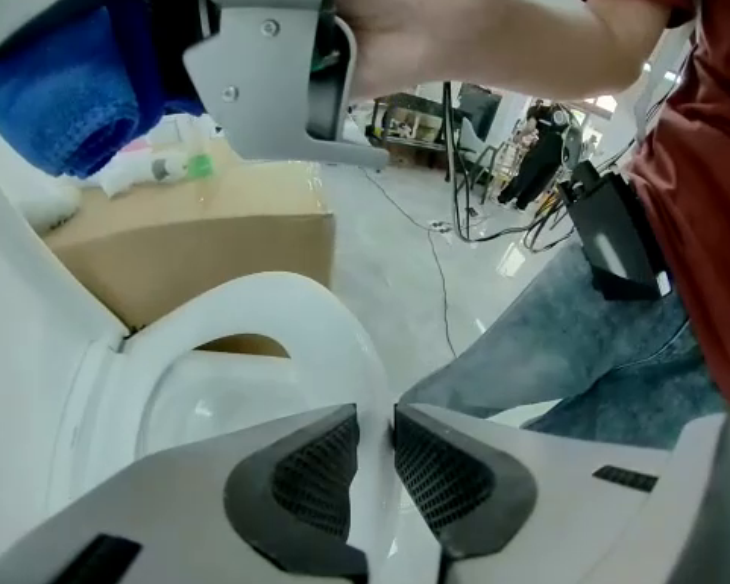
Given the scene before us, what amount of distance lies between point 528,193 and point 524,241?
92.7 cm

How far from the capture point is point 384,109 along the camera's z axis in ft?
7.309

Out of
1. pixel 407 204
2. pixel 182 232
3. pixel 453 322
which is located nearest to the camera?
pixel 182 232

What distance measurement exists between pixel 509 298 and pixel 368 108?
2606 mm

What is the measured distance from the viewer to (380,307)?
3.936ft

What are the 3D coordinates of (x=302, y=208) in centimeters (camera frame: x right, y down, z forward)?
(-9.7, -13.0, 34.0)

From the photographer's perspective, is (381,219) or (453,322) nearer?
(453,322)

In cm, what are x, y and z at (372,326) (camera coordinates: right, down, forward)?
(3.7, 17.3, 111.7)

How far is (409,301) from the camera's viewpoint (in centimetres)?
126.2

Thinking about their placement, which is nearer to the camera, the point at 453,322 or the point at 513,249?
the point at 453,322

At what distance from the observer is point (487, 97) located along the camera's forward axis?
191.9cm

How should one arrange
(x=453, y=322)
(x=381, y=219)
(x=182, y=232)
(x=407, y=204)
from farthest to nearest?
(x=407, y=204) → (x=381, y=219) → (x=453, y=322) → (x=182, y=232)

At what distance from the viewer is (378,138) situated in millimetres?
2377

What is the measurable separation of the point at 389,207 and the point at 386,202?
0.256 ft

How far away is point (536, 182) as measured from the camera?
222.4 cm

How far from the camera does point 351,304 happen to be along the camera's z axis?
1.184 m

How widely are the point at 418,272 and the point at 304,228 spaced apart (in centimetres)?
117.5

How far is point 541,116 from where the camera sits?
74.00 inches

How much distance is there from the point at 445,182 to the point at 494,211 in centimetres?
69.3

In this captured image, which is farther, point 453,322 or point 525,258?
point 525,258

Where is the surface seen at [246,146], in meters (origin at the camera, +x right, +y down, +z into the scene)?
(-0.055, -0.068, 0.090)

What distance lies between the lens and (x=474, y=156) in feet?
7.381

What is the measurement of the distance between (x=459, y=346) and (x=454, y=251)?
0.828 metres
